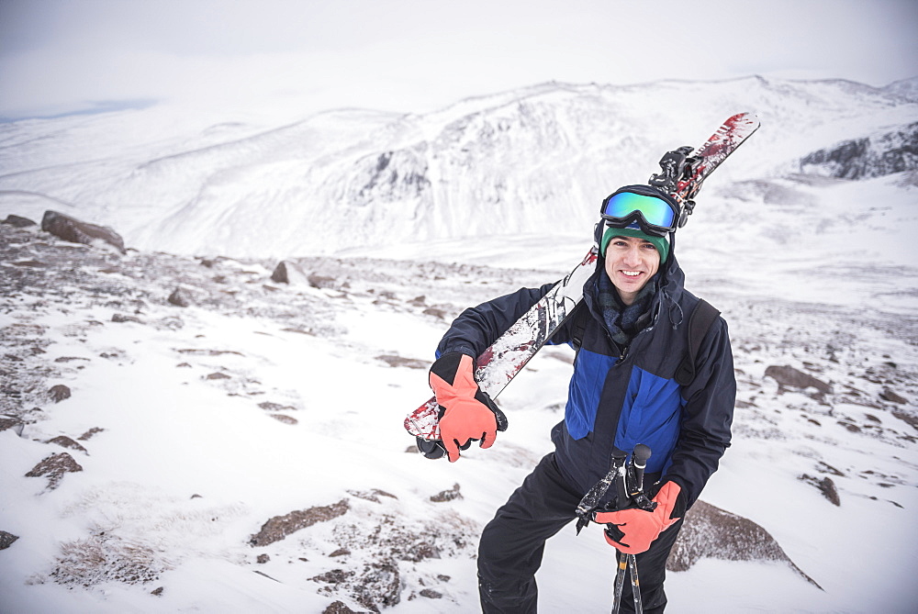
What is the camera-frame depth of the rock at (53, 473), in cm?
243.2
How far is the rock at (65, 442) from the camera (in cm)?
269.3
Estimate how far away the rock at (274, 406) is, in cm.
387.5
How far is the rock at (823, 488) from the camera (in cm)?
384.8
